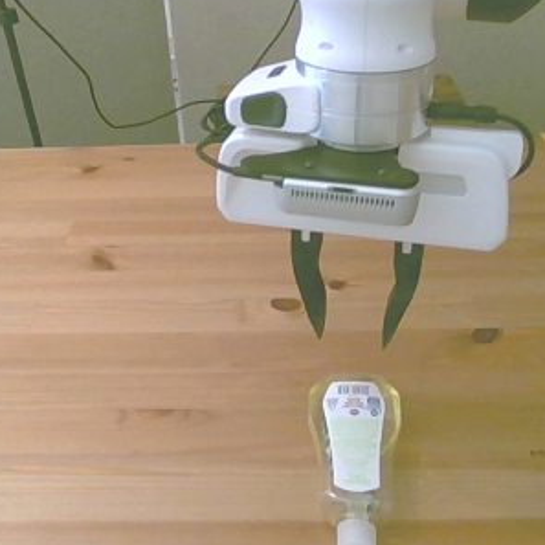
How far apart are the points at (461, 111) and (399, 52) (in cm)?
6.4
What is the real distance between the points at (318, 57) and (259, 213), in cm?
13.0
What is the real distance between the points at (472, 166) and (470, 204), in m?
0.027
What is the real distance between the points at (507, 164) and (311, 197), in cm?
12.8
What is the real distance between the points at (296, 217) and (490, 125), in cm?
14.1
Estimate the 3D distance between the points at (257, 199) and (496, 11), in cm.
20.3
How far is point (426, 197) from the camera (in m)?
0.466
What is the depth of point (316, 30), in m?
0.424
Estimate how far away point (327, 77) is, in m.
0.426
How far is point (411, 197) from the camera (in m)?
0.469
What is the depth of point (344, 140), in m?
0.438
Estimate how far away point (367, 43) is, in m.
0.412
